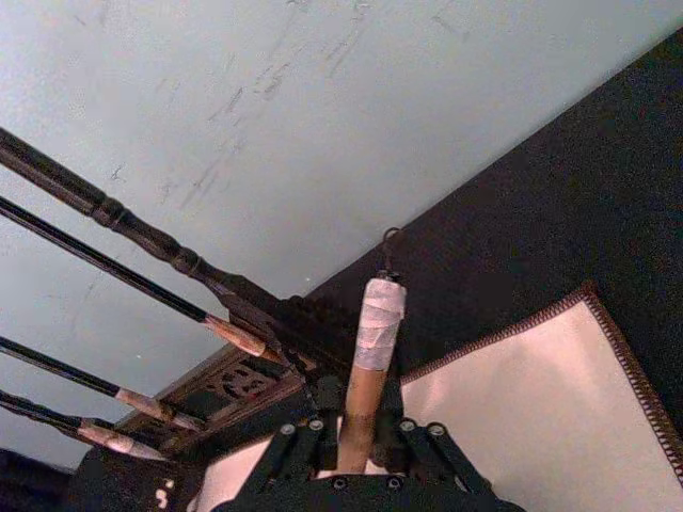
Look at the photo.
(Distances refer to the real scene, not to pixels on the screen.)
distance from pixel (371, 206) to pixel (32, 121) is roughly 0.288 m
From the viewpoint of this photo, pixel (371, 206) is 0.377 m away.
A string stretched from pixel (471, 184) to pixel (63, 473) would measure 1.043 m.
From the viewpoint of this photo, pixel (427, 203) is 0.370 m away.
